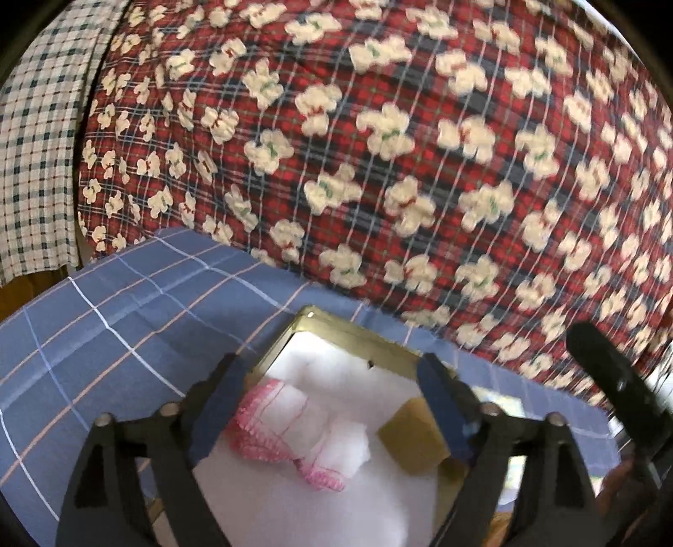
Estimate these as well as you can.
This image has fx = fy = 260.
Measured in 3D, the distance from the pink-trimmed white cloth near [295, 434] to the gold tin near [358, 335] is 15.1 cm.
Seen from the camera, the pink-trimmed white cloth near [295, 434] lies at a depth of 15.5 cm.
The estimated depth of the gold tin near [358, 335] from the camera is 28.7 cm.
Depth comparison of the surface at [406, 303] and the surface at [501, 110]: the farther is the surface at [406, 303].
The z-distance from the camera to the surface at [221, 320] is 28.3 cm.
A straight line from the surface at [406, 303] to the surface at [326, 76] would be 34.8 cm long.
